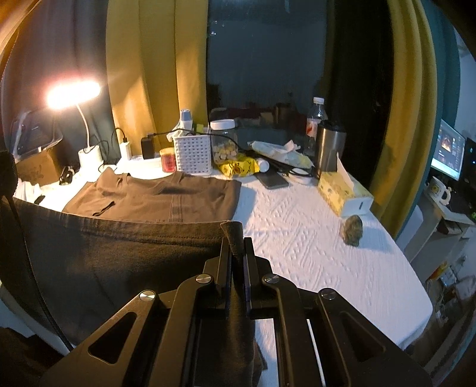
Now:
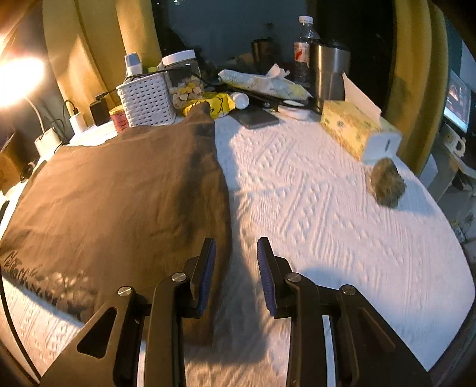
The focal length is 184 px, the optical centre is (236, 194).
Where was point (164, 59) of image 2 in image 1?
[212, 123]
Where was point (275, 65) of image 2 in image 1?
[291, 141]
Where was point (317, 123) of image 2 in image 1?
[315, 187]
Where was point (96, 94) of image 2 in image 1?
[147, 132]
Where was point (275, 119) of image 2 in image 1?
[286, 183]
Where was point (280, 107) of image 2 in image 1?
[290, 174]
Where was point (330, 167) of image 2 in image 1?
[317, 220]
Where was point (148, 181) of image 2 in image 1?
[202, 215]
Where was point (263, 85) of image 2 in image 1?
[280, 156]
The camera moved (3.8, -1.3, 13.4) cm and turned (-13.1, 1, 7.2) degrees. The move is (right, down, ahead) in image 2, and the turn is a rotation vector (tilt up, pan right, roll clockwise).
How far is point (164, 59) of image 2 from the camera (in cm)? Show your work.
Match in image 1: (212, 123)
Lens distortion: too large to triangulate
Estimated depth ≈ 25.1 cm
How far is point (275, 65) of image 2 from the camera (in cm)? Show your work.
Match in image 1: (291, 141)
Lens distortion: too large to triangulate
Estimated depth ≈ 27.7 cm
